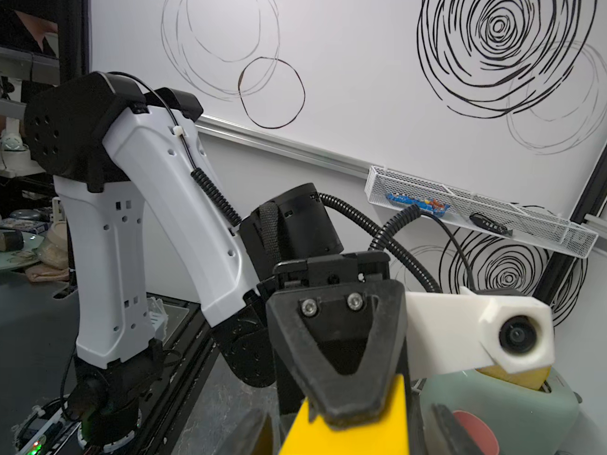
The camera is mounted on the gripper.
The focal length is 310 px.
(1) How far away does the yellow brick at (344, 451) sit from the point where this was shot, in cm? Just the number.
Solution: 7.0
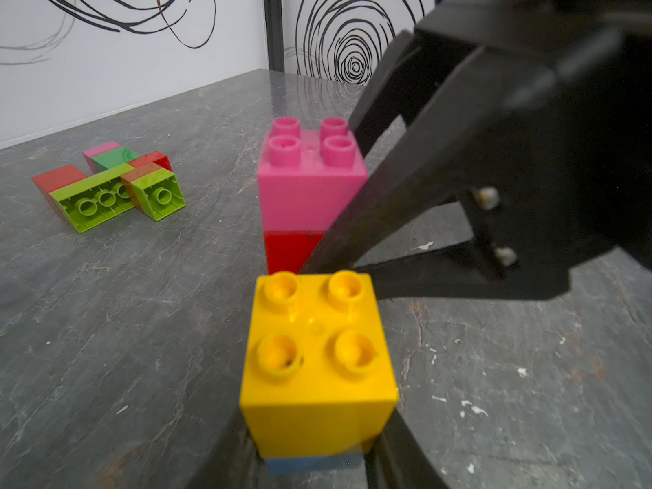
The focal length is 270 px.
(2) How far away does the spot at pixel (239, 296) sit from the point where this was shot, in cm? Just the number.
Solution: 19.0
